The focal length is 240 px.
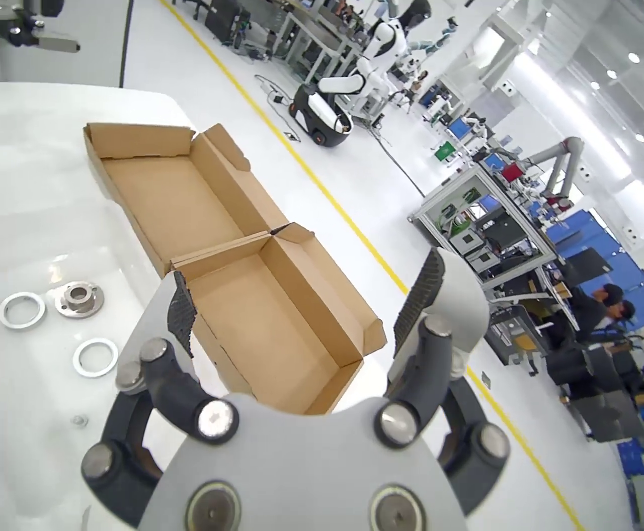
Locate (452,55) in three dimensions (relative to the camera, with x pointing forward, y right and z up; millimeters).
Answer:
(4608, 2984, 4156)

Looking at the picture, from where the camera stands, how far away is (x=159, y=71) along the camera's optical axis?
1865 millimetres

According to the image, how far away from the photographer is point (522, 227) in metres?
2.401

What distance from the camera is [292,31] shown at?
11.275 feet

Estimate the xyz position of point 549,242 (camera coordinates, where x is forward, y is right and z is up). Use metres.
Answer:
(2.392, 2.585, 0.164)

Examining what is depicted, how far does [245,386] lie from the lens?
0.335m

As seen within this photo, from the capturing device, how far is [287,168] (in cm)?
208.3

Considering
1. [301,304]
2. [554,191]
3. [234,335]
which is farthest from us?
[554,191]

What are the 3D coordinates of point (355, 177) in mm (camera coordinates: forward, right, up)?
(2712, 524, 901)

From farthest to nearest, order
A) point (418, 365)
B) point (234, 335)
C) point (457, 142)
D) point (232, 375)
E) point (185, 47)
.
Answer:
point (457, 142) → point (185, 47) → point (234, 335) → point (232, 375) → point (418, 365)

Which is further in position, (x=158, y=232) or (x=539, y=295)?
(x=539, y=295)

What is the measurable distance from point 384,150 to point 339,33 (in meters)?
1.704

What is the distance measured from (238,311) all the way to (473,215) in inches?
128.64

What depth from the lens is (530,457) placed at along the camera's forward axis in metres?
1.813

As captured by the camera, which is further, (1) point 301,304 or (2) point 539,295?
(2) point 539,295

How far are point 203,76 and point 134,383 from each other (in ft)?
9.278

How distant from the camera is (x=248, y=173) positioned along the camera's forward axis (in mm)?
809

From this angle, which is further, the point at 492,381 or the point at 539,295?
the point at 539,295

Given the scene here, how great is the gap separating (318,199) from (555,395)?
145.67 inches

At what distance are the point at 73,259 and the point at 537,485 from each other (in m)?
3.181

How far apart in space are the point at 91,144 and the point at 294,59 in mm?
4381

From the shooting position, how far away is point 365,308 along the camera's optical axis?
69.1 cm

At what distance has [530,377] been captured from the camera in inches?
98.75
